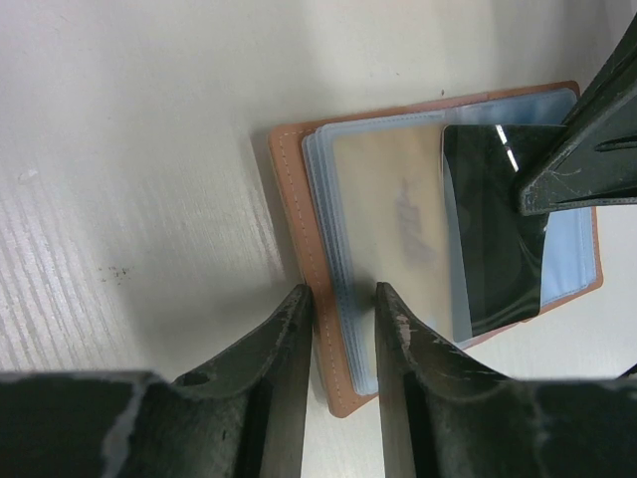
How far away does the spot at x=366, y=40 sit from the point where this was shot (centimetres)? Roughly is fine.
approximately 16 centimetres
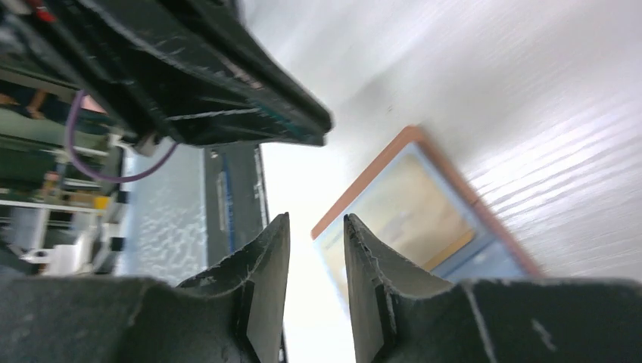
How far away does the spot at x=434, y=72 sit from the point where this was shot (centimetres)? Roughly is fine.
approximately 18 centimetres
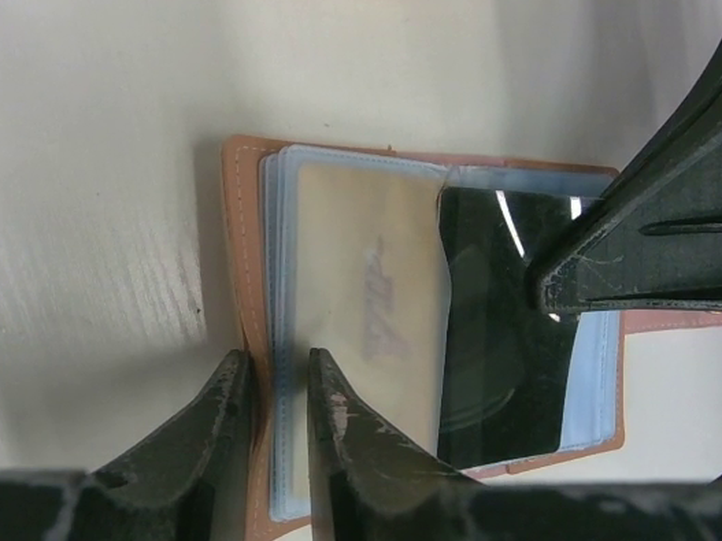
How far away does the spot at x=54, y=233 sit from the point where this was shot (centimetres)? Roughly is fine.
approximately 13 centimetres
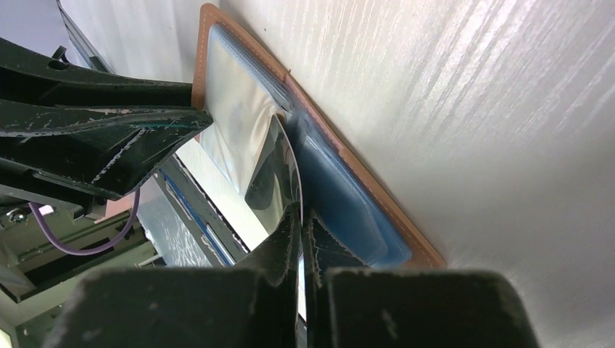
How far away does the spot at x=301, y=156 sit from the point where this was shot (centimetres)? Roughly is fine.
approximately 14 centimetres
